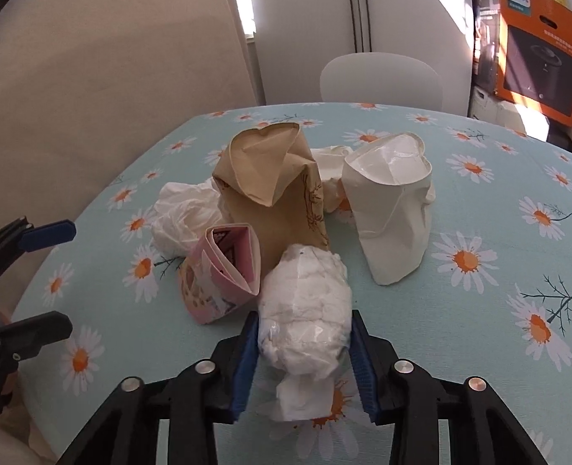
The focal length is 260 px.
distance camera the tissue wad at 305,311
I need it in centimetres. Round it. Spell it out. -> Ten centimetres.
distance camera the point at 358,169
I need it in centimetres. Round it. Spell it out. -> Twelve centimetres.
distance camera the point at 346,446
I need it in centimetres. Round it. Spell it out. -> Nine centimetres.
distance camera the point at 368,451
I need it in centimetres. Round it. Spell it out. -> Eight centimetres.
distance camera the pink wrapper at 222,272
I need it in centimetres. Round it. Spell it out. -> Eleven centimetres.
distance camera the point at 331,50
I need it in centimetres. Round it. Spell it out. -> Ninety-three centimetres.
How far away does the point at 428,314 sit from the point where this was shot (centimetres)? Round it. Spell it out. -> Thirteen centimetres.
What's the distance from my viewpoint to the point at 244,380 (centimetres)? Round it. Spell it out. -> Eight centimetres.
